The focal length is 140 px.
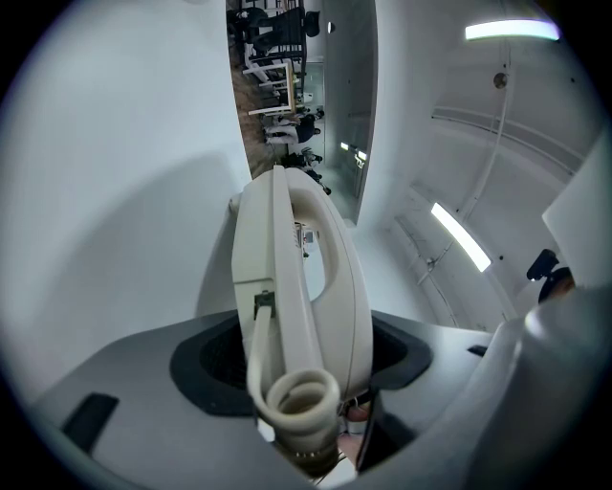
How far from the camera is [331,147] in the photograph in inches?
220.97

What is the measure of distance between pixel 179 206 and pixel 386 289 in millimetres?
2833

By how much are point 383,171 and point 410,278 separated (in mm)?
2148

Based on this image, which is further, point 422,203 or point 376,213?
point 376,213

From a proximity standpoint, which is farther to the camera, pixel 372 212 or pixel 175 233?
pixel 372 212

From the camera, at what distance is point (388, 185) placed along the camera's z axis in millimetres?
2635

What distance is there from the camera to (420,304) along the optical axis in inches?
79.08

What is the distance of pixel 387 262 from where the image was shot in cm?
269.5

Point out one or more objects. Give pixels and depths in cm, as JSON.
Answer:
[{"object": "telephone handset", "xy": [320, 278], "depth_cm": 262.6}]

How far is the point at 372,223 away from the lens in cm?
329.3

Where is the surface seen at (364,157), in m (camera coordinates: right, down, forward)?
(1.740, -2.498, 3.747)

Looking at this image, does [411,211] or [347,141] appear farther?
[347,141]

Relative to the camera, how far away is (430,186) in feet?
7.198

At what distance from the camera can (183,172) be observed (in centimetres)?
8.1

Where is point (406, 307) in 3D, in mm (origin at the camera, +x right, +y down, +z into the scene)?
(1702, 1119, 2018)

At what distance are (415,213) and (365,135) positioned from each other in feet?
11.547

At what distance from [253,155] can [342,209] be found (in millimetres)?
2852

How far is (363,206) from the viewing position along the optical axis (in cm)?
298.7
